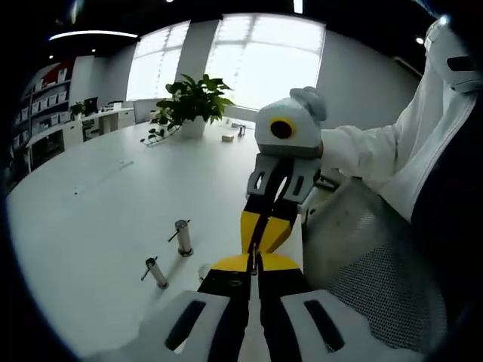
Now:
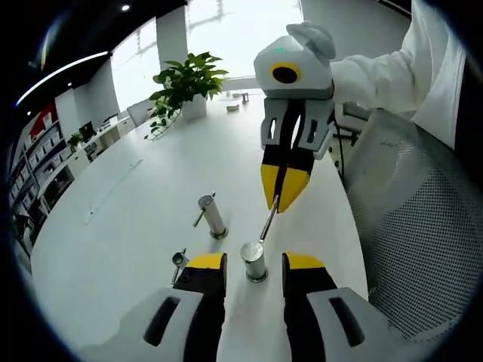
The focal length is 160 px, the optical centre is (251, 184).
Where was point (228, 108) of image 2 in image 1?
[223, 137]
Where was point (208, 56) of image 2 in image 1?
[221, 82]
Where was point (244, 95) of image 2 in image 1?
[241, 127]
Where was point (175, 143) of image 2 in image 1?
[167, 157]
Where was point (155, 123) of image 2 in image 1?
[153, 130]
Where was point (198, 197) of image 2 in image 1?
[176, 219]
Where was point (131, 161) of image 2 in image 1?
[123, 159]
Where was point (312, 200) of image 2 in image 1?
hidden
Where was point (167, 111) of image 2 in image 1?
[168, 122]
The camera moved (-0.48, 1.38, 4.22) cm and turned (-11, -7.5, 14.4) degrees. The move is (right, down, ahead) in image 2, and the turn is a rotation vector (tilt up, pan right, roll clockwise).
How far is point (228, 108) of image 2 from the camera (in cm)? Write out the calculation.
Same point in image 1: (223, 137)
Lens distortion: too large to triangulate
Estimated depth ≈ 76.5 cm
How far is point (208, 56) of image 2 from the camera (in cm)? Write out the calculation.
Same point in image 1: (221, 82)
Lens distortion: too large to triangulate
Estimated depth ≈ 55.1 cm
